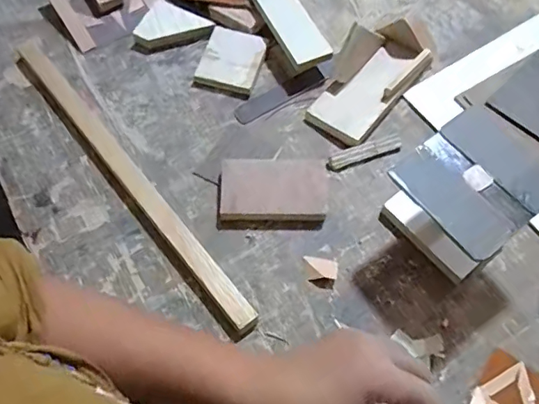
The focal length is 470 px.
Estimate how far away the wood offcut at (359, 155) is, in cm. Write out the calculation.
Endpoints: (326, 165), (401, 140)
True size ≈ 8.4 cm
Size in pixels = √((401 − 326)² + (165 − 140)²) = 79 px
Depth = focal length × true size / size in pixels = 470 × 8.4 / 79 = 50.0 cm
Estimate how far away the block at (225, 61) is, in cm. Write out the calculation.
Endpoints: (203, 53), (260, 68)
True size ≈ 6.9 cm
Size in pixels = √((260 − 203)² + (68 − 53)²) = 59 px
Depth = focal length × true size / size in pixels = 470 × 6.9 / 59 = 55.0 cm
